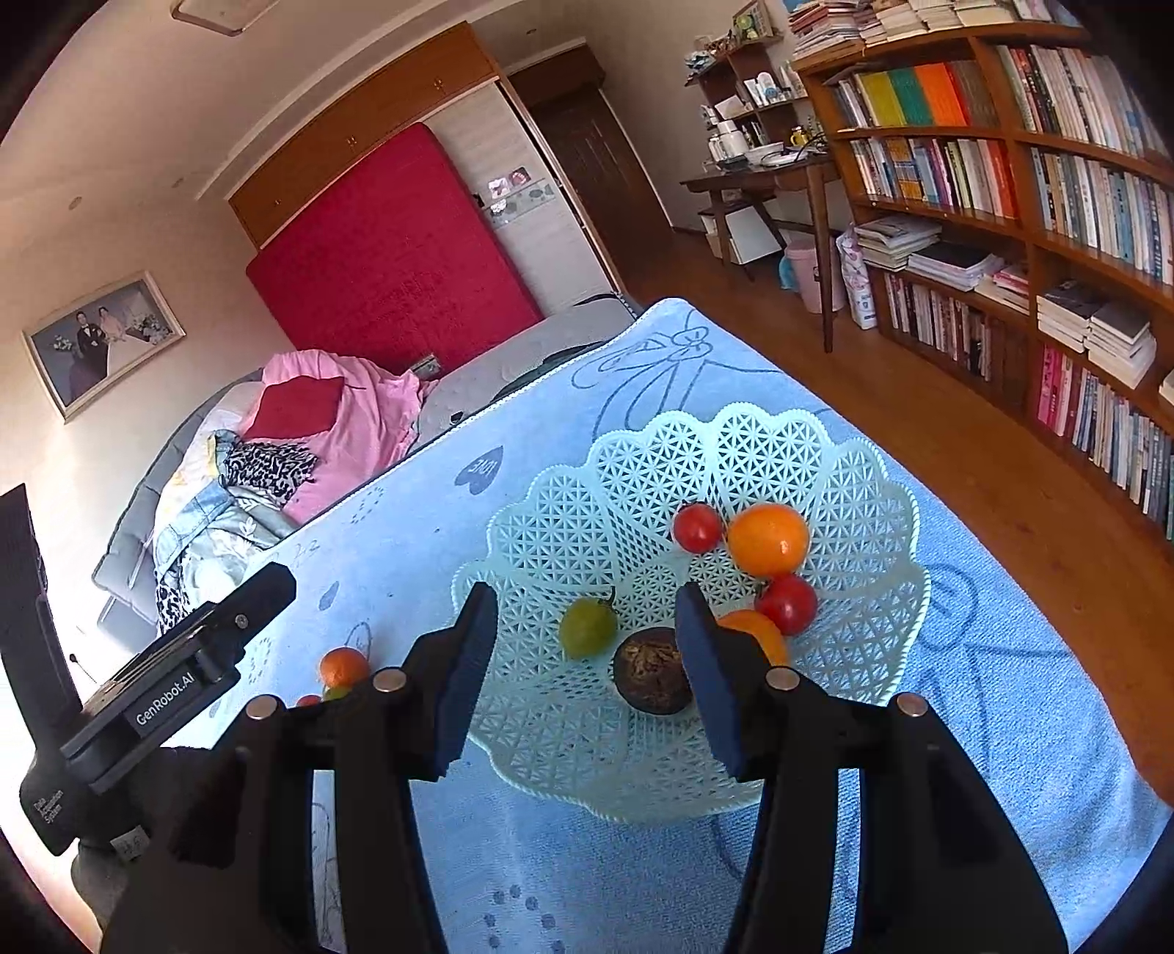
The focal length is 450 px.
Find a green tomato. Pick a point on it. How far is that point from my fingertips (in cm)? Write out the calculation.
Where the fingertips would meet: pixel (585, 605), depth ~ 12.9 cm
Green tomato: pixel (588, 625), depth ~ 21.4 cm
Ahead = object depth - fingertip depth = 21.4 - 12.9 = 8.5 cm
Right of the fingertips ~ 0.2 cm
Down from the fingertips ~ 3.4 cm
Distance = sqrt(ahead**2 + right**2 + down**2) = sqrt(8.5**2 + 0.2**2 + 3.4**2) = 9.2 cm
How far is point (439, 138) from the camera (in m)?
2.419
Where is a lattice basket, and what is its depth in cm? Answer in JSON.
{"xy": [865, 470], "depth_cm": 17.6}
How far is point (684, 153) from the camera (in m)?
3.061
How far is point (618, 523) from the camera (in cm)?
27.2
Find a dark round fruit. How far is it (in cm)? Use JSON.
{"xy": [651, 675], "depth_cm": 17.5}
